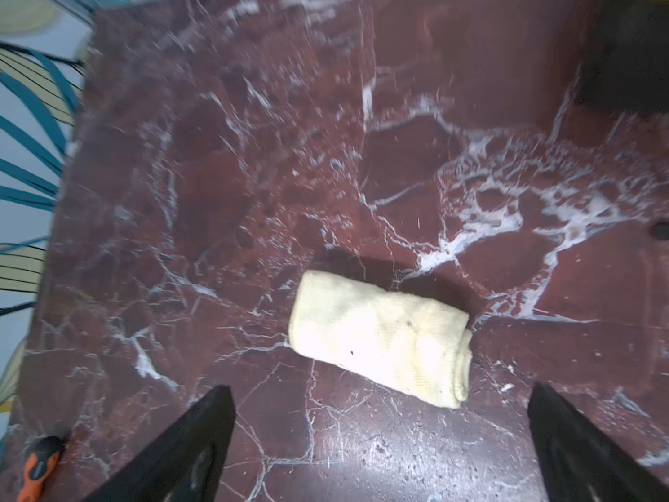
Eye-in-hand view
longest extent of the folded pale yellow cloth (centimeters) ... 14
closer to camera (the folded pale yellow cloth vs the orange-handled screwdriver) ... folded pale yellow cloth
